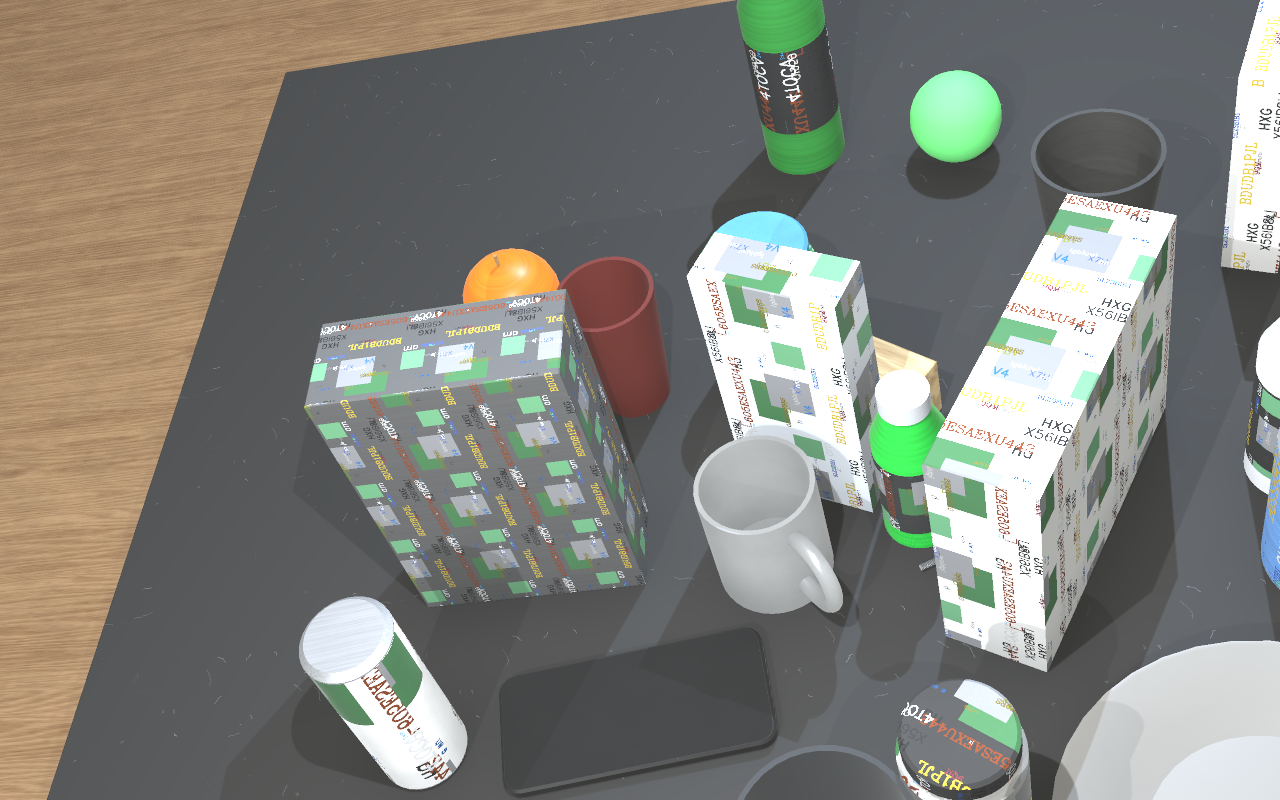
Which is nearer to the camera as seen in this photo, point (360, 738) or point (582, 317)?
point (360, 738)

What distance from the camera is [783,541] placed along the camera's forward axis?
2.748ft

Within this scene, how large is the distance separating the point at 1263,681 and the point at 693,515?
13.66 inches

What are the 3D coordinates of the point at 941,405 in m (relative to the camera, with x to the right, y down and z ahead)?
(0.194, 0.004, 0.958)

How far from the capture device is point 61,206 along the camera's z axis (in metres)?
2.714

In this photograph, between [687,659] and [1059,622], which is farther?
[687,659]

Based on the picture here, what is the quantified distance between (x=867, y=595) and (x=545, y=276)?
33.1cm

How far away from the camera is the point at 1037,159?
95.5cm

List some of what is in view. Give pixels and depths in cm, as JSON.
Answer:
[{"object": "mug", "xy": [761, 500], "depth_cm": 91.7}, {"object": "can", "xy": [383, 692], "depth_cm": 78.8}]

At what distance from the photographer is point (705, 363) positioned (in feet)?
3.386

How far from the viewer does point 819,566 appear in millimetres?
823

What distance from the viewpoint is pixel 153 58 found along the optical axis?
296.8cm

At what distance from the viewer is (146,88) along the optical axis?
2.903m

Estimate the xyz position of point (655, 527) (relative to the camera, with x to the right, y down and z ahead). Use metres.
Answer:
(0.010, 0.082, 0.952)

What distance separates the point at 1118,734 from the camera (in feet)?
2.554

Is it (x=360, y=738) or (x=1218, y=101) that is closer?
(x=360, y=738)

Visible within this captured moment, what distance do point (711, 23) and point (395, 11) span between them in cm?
173.6

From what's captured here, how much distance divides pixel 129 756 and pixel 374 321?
1.092 ft
